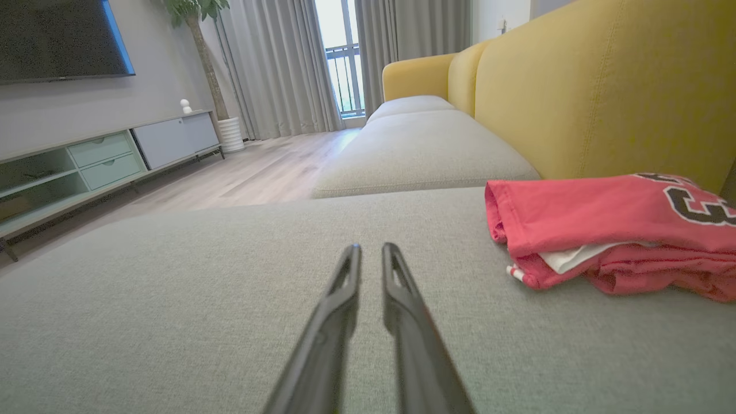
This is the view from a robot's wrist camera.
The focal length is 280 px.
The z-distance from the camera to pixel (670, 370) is 168 millimetres.
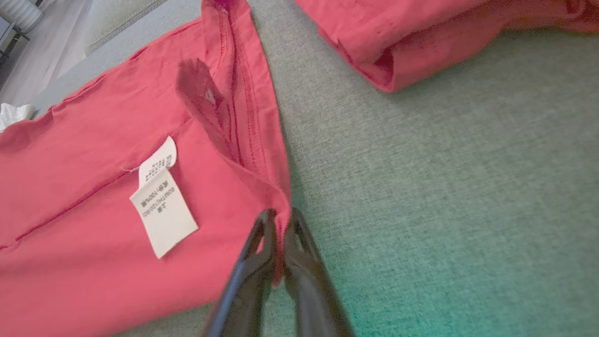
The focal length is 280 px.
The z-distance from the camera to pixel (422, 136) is 123 millimetres.
